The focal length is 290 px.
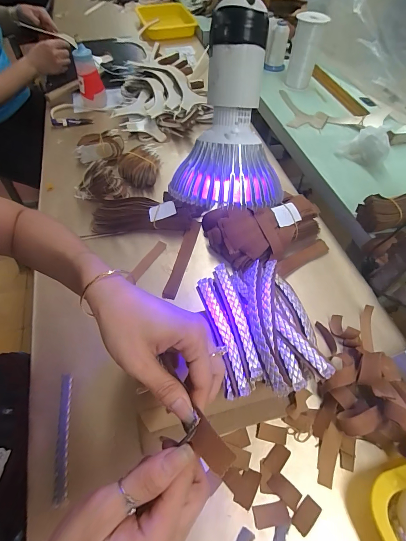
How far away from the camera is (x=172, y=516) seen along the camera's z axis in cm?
18.8

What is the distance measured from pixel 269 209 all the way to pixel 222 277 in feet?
0.63

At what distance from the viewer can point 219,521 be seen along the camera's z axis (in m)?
0.32

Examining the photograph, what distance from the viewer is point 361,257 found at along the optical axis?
20.11 inches

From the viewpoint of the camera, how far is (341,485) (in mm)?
337

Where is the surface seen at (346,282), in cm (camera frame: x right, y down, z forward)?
(23.9, 2.0, 48.9)

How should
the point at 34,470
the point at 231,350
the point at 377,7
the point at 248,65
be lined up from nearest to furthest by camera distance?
the point at 248,65 → the point at 231,350 → the point at 34,470 → the point at 377,7

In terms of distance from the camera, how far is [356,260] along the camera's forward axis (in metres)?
0.52

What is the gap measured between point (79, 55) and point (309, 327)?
0.79 meters

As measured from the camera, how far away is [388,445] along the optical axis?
35.5 cm

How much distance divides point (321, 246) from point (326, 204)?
11.4cm

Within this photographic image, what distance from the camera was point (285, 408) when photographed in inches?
14.53

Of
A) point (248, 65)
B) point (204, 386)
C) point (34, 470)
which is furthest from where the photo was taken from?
point (34, 470)

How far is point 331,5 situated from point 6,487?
113.0 centimetres

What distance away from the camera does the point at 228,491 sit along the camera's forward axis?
330 mm

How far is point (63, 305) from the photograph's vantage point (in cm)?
46.6

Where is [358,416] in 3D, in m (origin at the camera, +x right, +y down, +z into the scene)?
(0.177, 0.166, 0.334)

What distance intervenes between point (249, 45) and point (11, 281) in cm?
140.8

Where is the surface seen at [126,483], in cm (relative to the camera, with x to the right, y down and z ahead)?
(-4.9, 13.7, 19.0)

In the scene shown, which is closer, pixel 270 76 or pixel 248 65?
pixel 248 65

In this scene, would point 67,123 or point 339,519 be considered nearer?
point 339,519

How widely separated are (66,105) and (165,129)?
28.6cm

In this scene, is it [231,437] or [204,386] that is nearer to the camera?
[204,386]
